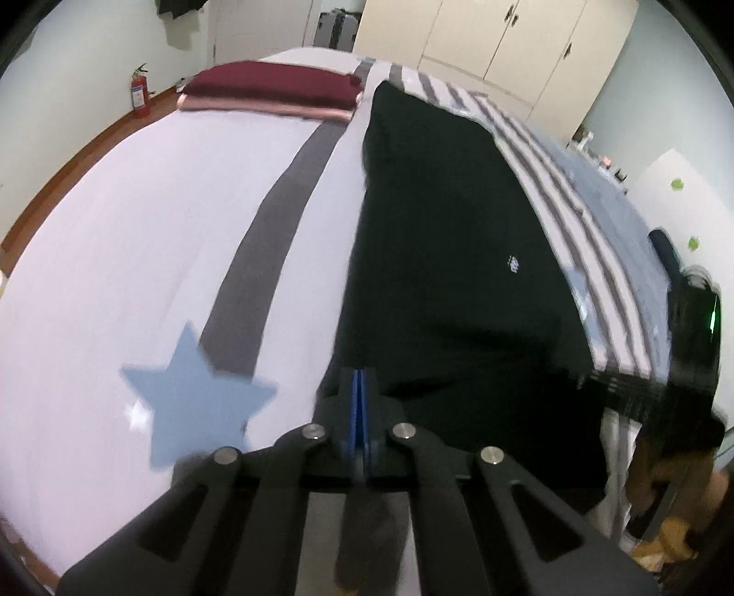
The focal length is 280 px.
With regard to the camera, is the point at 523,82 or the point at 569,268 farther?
the point at 523,82

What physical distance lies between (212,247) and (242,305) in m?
0.060

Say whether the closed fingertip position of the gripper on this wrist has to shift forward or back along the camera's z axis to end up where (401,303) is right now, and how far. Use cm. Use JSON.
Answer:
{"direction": "forward", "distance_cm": 4.2}

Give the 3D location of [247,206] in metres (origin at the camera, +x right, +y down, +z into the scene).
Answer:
(-0.098, -0.081, 0.224)

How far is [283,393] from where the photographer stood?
153 millimetres

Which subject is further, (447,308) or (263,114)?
(263,114)

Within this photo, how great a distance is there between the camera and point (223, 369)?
150 mm

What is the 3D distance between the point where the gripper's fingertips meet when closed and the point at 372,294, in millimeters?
55

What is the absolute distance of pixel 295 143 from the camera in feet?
0.978

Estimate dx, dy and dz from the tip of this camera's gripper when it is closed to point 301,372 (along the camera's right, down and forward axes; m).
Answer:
(-0.035, 0.008, 0.032)

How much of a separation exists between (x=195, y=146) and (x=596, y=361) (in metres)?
0.511

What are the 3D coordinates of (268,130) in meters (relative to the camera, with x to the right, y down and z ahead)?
(-0.118, -0.219, 0.306)

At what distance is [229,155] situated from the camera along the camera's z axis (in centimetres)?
26.3

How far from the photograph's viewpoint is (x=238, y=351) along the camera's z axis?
6.20 inches

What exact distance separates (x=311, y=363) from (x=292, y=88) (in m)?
0.368

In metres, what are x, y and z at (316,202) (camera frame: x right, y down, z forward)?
(-0.039, -0.089, 0.246)

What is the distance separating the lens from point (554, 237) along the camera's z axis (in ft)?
1.093

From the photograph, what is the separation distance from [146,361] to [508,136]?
2.683 ft

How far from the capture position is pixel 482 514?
50 mm

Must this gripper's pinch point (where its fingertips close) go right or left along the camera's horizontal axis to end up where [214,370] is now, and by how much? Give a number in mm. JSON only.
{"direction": "left", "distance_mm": 85}

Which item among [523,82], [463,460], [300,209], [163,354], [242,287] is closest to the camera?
[463,460]

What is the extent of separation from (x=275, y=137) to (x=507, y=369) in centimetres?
34.6

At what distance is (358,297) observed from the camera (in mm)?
167

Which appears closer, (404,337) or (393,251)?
(404,337)

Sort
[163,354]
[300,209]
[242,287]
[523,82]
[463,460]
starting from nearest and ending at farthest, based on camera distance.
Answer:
[463,460] → [163,354] → [242,287] → [300,209] → [523,82]

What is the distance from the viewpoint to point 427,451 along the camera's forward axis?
0.068 m

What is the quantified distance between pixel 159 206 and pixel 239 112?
0.748ft
